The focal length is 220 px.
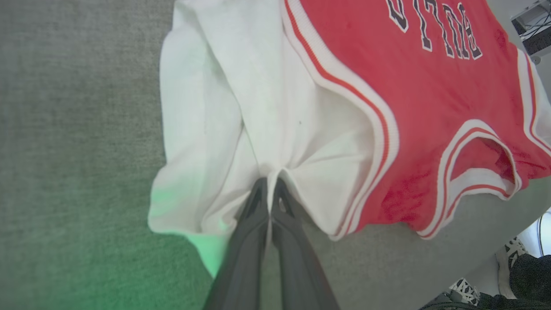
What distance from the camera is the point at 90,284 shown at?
82 millimetres

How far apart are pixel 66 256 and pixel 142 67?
3.26 inches

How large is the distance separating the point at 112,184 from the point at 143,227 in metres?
0.022

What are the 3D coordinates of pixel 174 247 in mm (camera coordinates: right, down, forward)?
(-45, 41, 97)

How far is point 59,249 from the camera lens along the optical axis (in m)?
0.079

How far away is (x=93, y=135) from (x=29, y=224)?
0.040 m

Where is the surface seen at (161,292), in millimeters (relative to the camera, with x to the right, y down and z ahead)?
(-49, 60, 94)

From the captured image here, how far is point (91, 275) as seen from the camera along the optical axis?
82 mm

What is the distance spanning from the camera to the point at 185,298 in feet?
0.322

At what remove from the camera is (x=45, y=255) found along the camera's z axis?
77mm

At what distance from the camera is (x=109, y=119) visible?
0.089 metres

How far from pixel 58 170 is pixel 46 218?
0.059ft

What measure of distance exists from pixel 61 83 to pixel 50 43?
0.019m

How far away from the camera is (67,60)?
8.6 cm

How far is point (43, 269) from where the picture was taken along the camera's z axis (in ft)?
0.250

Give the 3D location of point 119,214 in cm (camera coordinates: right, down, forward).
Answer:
(-6.4, 2.5, 8.8)

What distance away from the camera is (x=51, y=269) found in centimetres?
7.7

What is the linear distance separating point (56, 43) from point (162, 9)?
49 mm
